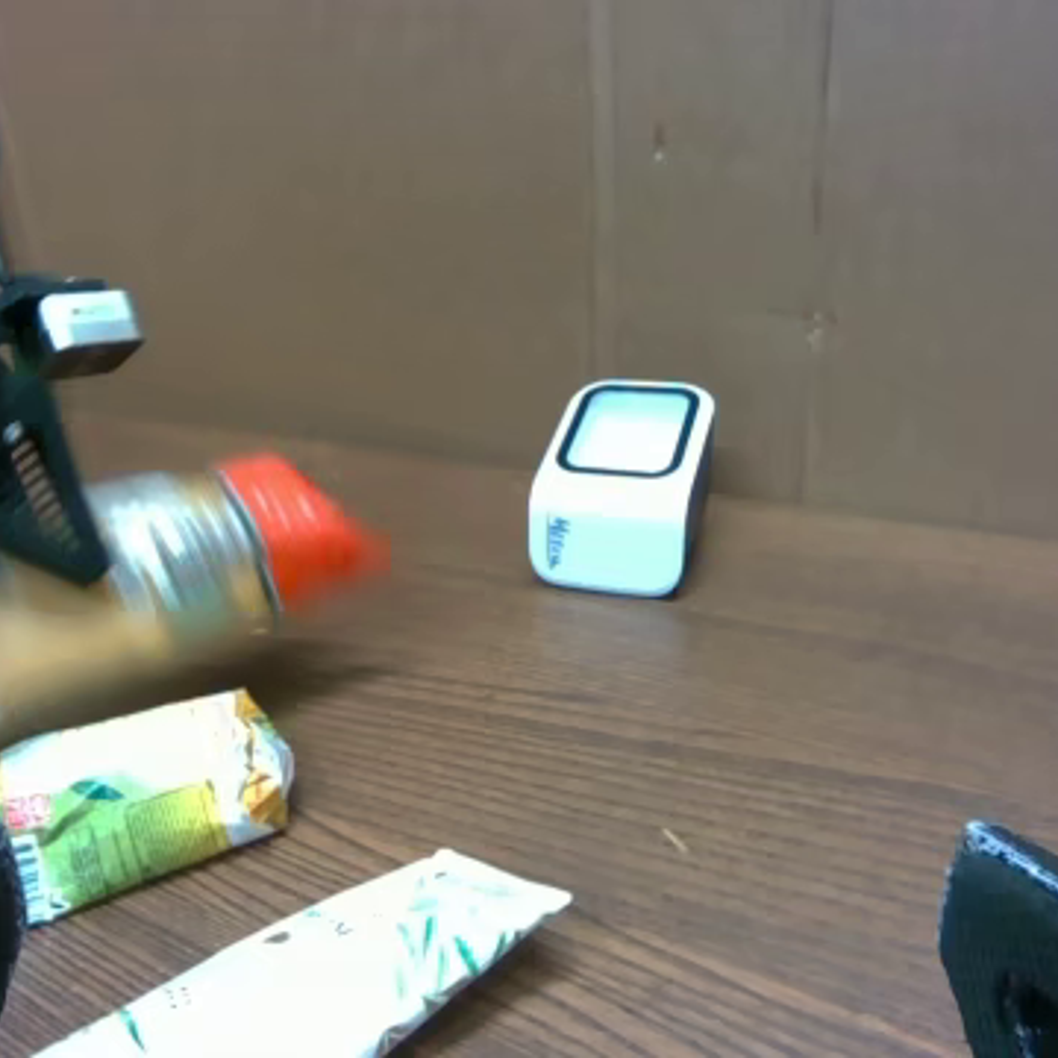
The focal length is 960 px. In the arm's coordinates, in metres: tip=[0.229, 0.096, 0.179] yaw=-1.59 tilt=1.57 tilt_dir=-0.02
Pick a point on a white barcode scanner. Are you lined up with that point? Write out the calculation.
White barcode scanner: at (618, 489)
Spot straight below the gripper: below the image
Error right in the image ≈ 0.066 m
Error up in the image ≈ 0.412 m
Image right, in the arm's axes = (cos(yaw), sin(yaw)) = (cos(-1.59), sin(-1.59)) = (-0.019, -1.000)
Image up, in the arm's axes = (-sin(yaw), cos(yaw)) = (1.000, -0.019)
Move = error right × image right + error up × image up = 0.066 × (-0.019, -1.000) + 0.412 × (1.000, -0.019) = (0.411, -0.074) m
Target = tip + move = (0.229, 0.096) + (0.411, -0.074) = (0.640, 0.022) m
Length of the move = √(0.411² + (-0.074)²) = 0.418 m
Lined up (within 0.02 m)? 0.418 ≥ 0.02, so no
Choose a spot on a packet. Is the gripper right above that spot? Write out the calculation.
Packet: at (142, 792)
Spot straight below the gripper: below the image
Error right in the image ≈ -0.134 m
Error up in the image ≈ 0.203 m
Image right, in the arm's axes = (cos(yaw), sin(yaw)) = (cos(-1.59), sin(-1.59)) = (-0.019, -1.000)
Image up, in the arm's axes = (-sin(yaw), cos(yaw)) = (1.000, -0.019)
Move = error right × image right + error up × image up = -0.134 × (-0.019, -1.000) + 0.203 × (1.000, -0.019) = (0.206, 0.130) m
Target = tip + move = (0.229, 0.096) + (0.206, 0.130) = (0.435, 0.226) m
Length of the move = √(0.206² + 0.130²) = 0.244 m
Lined up (within 0.02 m)? 0.244 ≥ 0.02, so no
